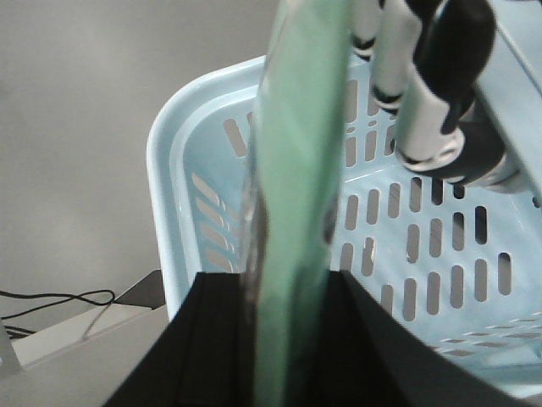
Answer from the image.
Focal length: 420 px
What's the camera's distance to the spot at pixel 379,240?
Looks like 35.9 cm.
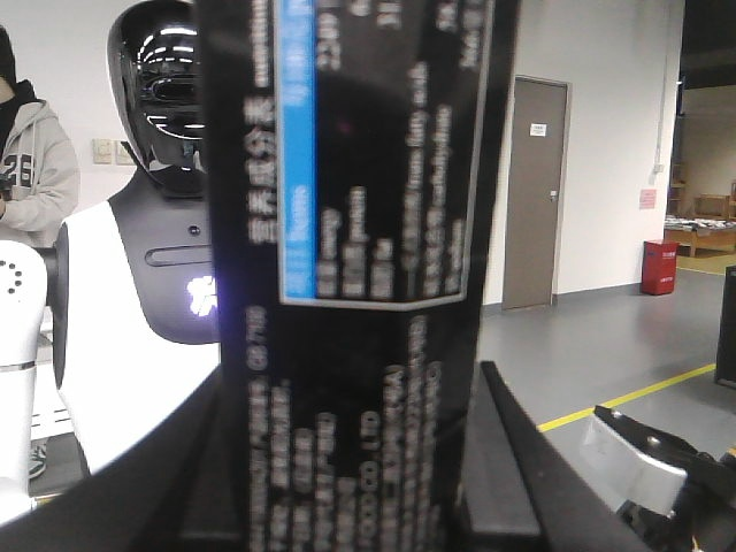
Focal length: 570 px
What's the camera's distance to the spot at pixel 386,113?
Looks like 5.9 cm.
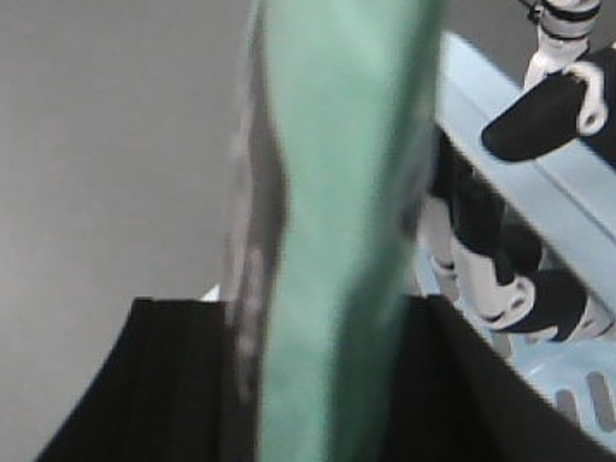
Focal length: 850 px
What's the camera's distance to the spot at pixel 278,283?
Looks like 7.6 cm.
